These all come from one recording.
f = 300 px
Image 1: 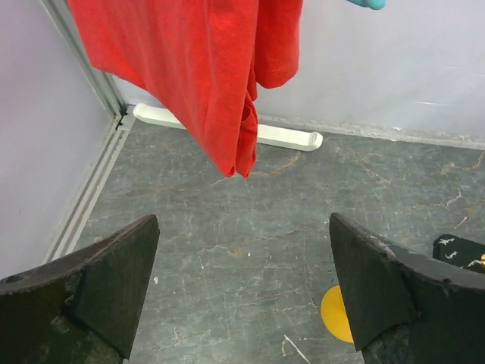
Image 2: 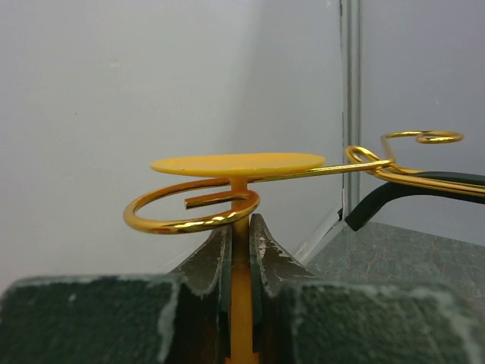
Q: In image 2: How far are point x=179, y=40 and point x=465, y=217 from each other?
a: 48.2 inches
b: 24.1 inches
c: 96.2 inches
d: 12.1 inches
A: b: 24.1 inches
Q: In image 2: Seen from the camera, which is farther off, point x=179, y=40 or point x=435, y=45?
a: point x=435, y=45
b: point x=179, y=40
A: a: point x=435, y=45
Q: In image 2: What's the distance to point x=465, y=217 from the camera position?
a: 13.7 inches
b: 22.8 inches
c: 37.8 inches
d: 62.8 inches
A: b: 22.8 inches
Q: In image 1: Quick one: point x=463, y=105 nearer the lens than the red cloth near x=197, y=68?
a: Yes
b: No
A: b: No
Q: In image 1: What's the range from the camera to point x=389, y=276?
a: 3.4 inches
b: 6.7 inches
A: a: 3.4 inches
